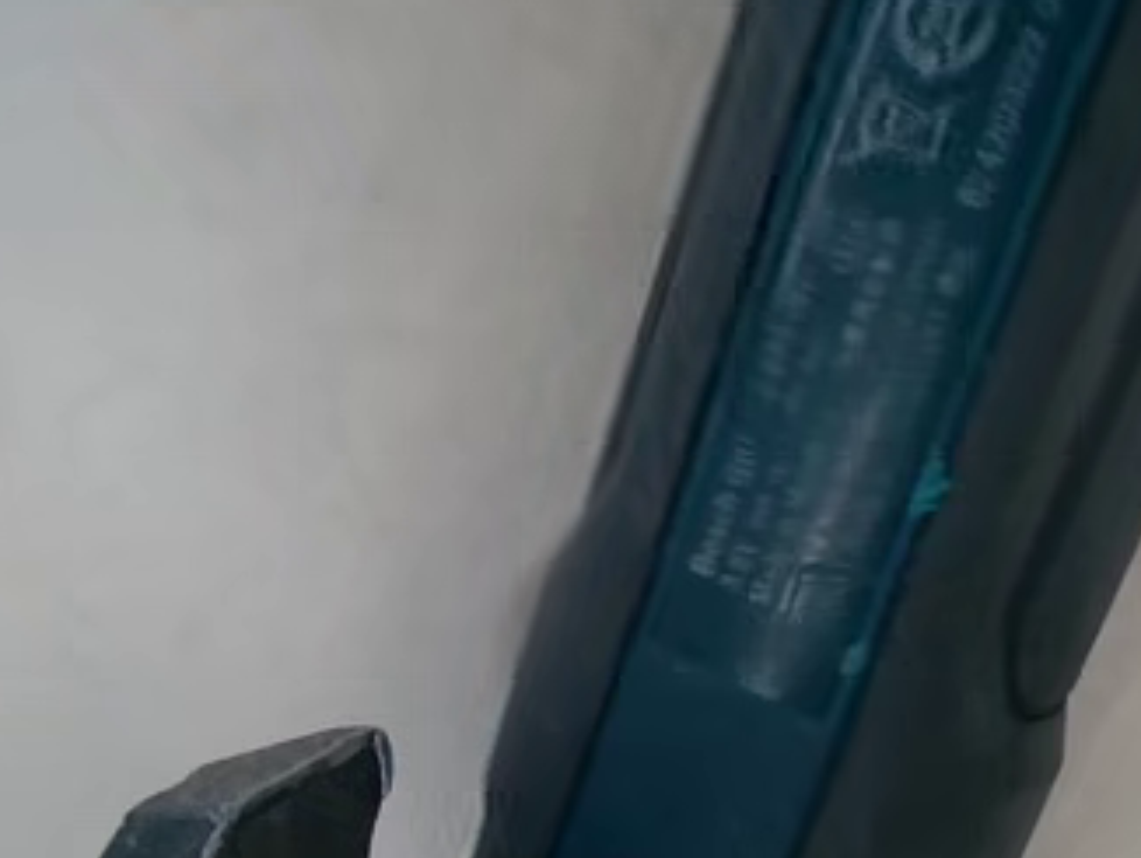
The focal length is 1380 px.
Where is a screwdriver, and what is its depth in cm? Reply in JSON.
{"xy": [922, 453], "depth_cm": 8.0}
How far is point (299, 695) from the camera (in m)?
0.131
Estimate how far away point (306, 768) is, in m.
0.096
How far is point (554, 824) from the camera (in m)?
0.092
